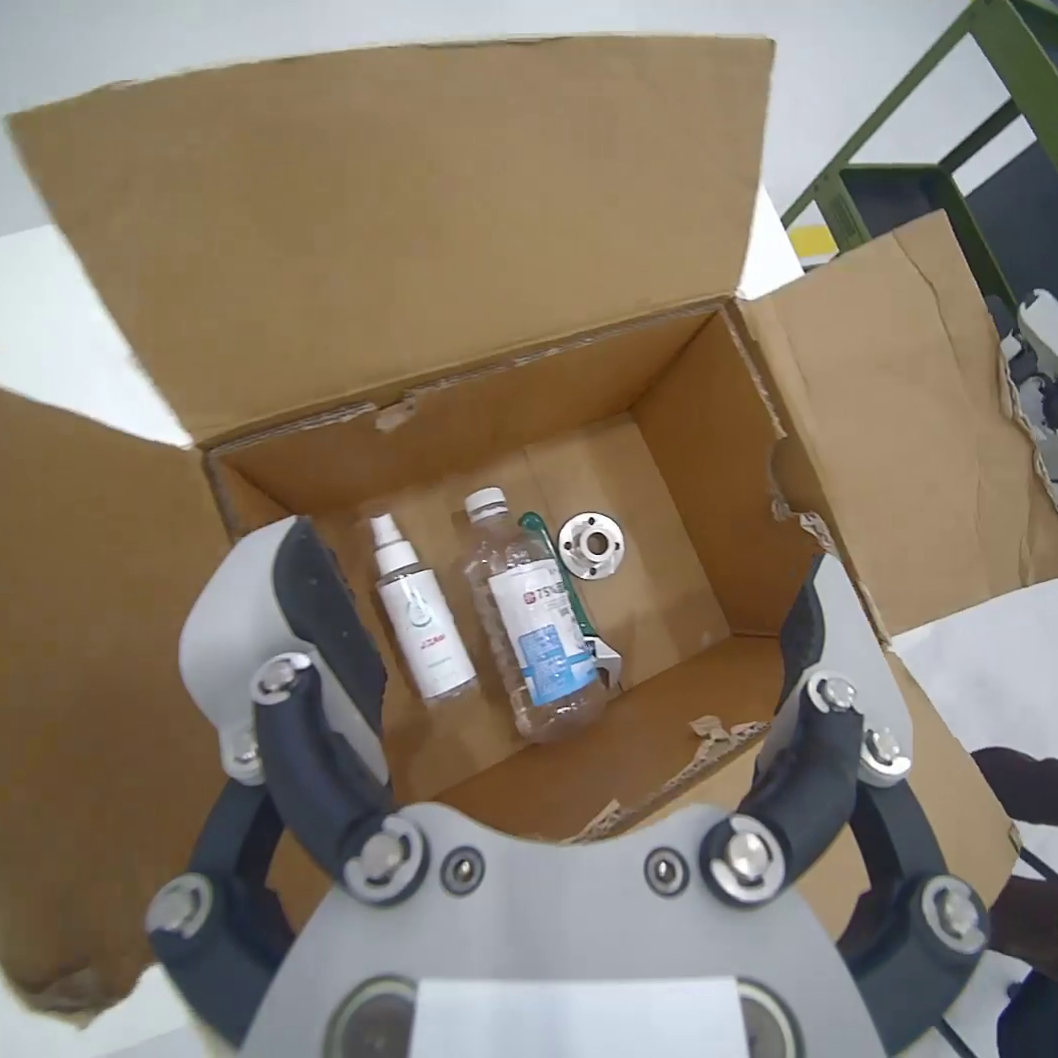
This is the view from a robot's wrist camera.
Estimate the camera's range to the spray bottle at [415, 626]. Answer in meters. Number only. 0.323
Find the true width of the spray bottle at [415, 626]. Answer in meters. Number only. 0.040
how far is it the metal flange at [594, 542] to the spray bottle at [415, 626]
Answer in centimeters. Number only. 15.7
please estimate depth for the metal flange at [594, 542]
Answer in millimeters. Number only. 401
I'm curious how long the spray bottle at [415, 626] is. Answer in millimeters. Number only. 139
